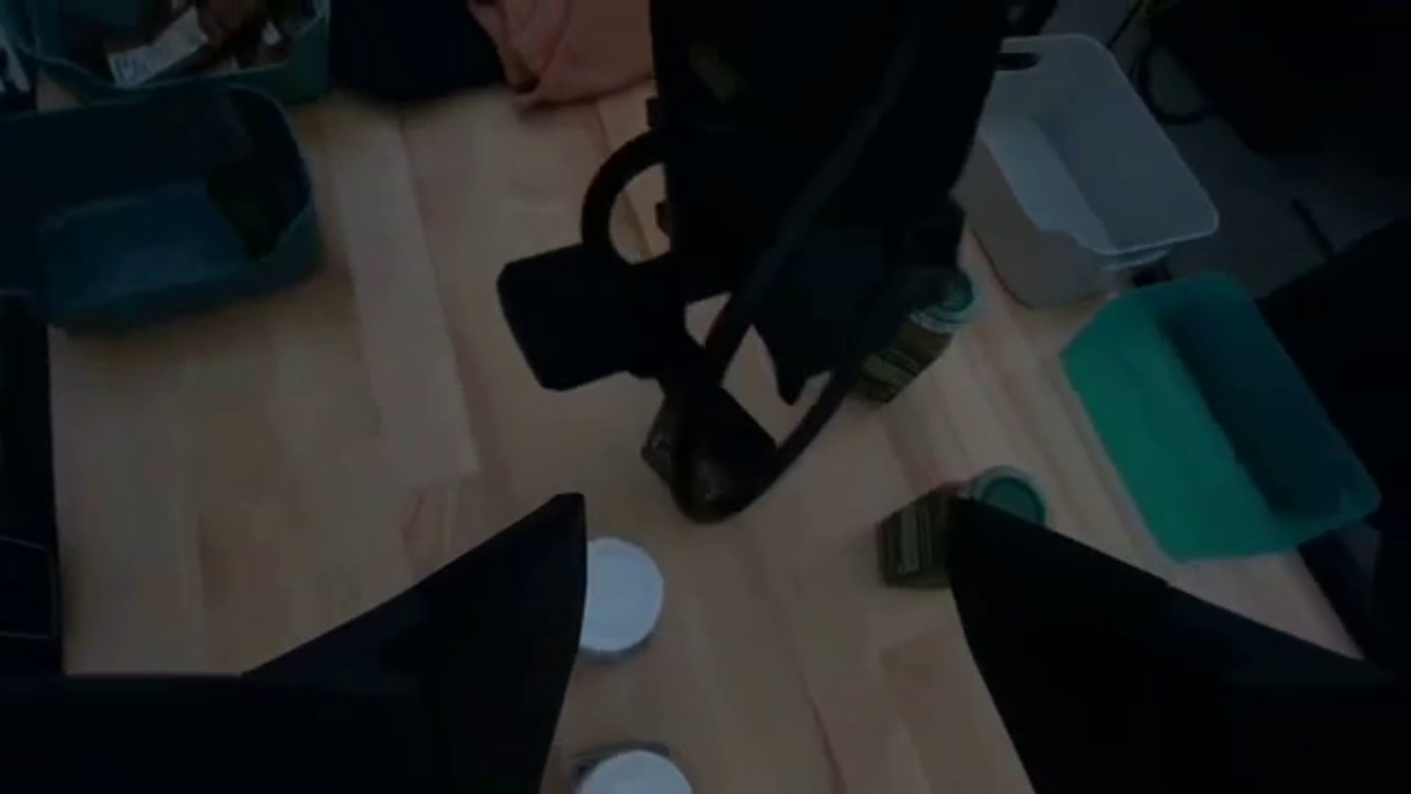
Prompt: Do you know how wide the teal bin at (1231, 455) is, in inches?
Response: It's about 5.5 in across.

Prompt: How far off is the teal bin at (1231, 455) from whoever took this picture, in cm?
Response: Close to 53.0 cm.

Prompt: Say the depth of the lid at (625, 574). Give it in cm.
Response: Approximately 29.1 cm.

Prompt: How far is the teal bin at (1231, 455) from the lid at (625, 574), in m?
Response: About 0.487 m apart.

